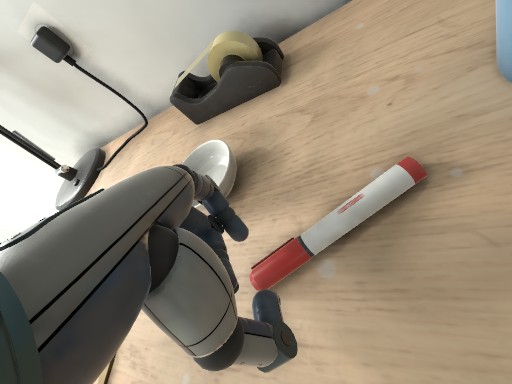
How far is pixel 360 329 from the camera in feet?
0.467

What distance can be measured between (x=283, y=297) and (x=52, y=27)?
494 mm

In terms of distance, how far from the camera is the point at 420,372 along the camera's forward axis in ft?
0.396

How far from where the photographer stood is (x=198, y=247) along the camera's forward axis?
0.085 metres

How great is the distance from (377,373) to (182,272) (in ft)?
0.403

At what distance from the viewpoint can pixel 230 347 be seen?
0.304ft

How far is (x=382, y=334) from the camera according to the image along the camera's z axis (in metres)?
0.136

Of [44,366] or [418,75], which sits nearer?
[44,366]

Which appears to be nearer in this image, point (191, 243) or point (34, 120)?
point (191, 243)

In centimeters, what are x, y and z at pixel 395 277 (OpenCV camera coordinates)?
(8.1, 5.0, 14.4)

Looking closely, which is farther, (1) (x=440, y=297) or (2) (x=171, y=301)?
(1) (x=440, y=297)

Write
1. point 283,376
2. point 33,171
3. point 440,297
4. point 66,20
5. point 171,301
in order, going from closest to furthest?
point 171,301 < point 440,297 < point 283,376 < point 66,20 < point 33,171

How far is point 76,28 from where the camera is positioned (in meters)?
0.366

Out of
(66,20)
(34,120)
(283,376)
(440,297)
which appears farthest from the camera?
(34,120)

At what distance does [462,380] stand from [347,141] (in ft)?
0.523

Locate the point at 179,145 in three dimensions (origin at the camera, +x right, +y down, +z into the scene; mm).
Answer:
(-118, -72, 382)

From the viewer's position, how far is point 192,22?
0.340 meters

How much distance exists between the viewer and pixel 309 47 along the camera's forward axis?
0.299 metres

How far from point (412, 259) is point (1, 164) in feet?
3.689

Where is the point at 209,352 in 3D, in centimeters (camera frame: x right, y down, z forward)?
(-1.7, 5.8, 8.9)

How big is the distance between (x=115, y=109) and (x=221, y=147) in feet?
1.204

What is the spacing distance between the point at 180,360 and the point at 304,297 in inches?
4.78

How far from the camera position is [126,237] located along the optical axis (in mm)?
68
